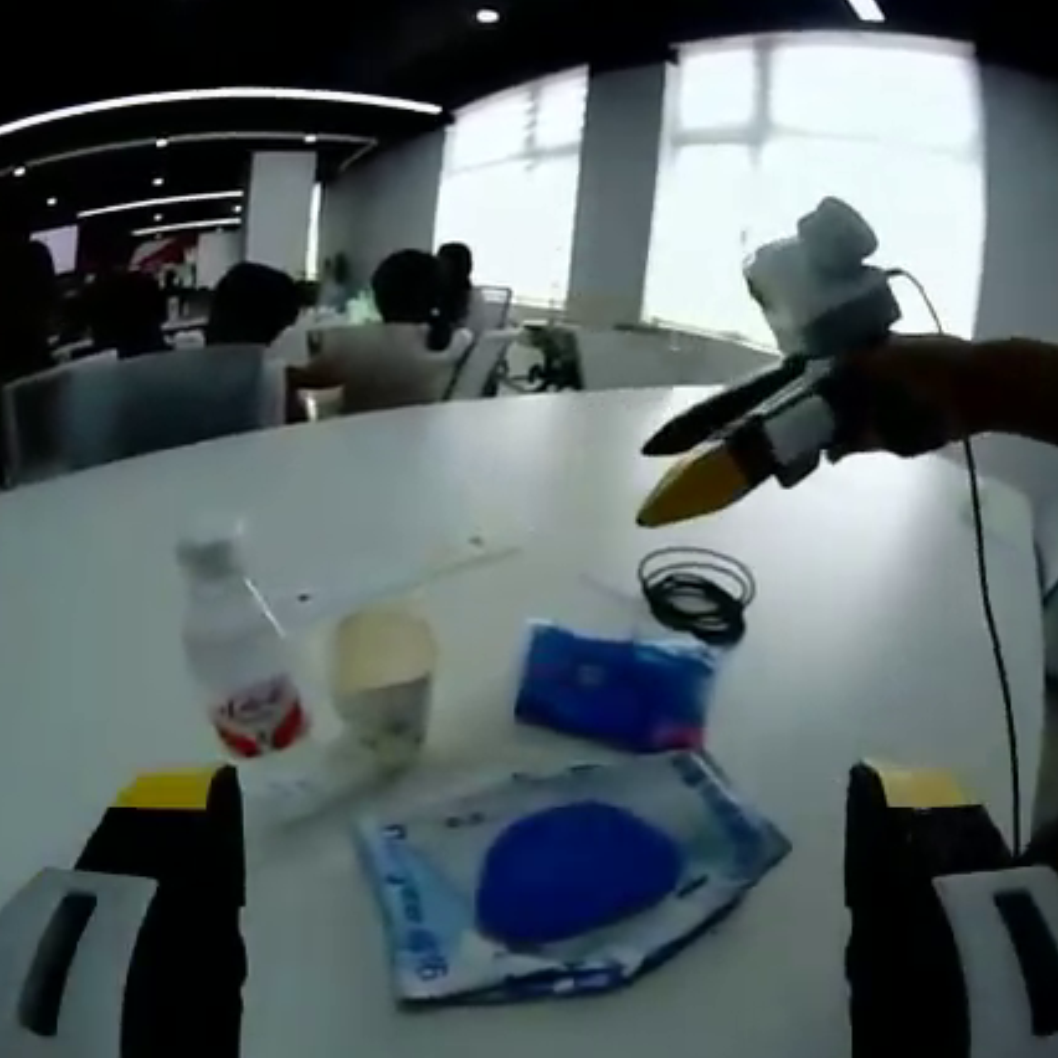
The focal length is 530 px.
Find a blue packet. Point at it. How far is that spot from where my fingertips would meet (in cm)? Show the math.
Where the fingertips would meet: pixel (562, 726), depth ≈ 12.4 cm
Blue packet: pixel (629, 694), depth ≈ 34.5 cm
Forward = object depth − fingertip depth = 34.5 − 12.4 = 22.1 cm
Right of the fingertips ≈ 4.1 cm
Down from the fingertips ≈ 6.6 cm
Straight-line distance = √(forward² + right² + down²) = √(22.1² + 4.1² + 6.6²) = 23.4 cm
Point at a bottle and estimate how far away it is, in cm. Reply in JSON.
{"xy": [237, 649], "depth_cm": 19.7}
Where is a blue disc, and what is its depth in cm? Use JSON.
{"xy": [574, 868], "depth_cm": 24.0}
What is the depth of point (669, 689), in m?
0.343
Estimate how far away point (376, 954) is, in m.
0.183
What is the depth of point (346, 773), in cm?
28.6
